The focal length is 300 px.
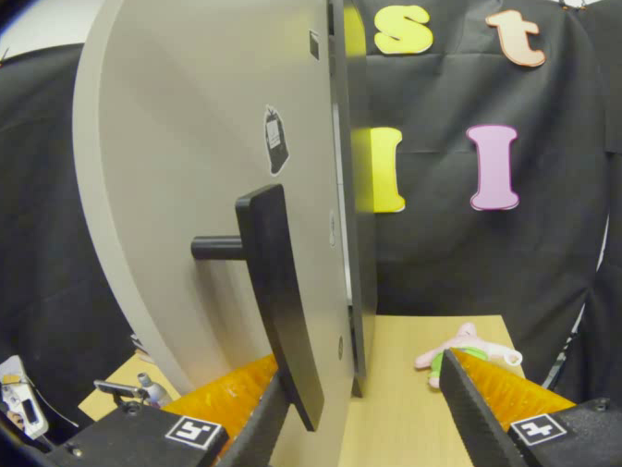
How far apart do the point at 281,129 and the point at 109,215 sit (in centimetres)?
14.5

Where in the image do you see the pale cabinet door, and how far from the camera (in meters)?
(202, 171), 0.119 meters

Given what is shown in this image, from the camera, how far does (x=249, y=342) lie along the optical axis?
0.485 ft

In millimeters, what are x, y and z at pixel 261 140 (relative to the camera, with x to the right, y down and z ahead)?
(-31, -62, 167)

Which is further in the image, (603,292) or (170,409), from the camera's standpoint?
(603,292)

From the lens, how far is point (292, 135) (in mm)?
214

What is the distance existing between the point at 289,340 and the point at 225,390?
0.036 metres

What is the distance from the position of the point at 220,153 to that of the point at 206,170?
1.5 centimetres

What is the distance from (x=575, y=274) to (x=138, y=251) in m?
0.980

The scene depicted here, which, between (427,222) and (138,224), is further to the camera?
(427,222)

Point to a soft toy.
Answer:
(469,345)

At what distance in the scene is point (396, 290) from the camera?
80.7cm

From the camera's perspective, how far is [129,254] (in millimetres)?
82

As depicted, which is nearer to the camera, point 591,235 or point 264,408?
point 264,408

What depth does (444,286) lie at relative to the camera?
2.478ft

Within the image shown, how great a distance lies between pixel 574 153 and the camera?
524 millimetres

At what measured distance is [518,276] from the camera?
671mm

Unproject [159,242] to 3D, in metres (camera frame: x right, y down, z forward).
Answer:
(-0.054, 0.003, 0.096)

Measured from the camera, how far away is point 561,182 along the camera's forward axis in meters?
0.561
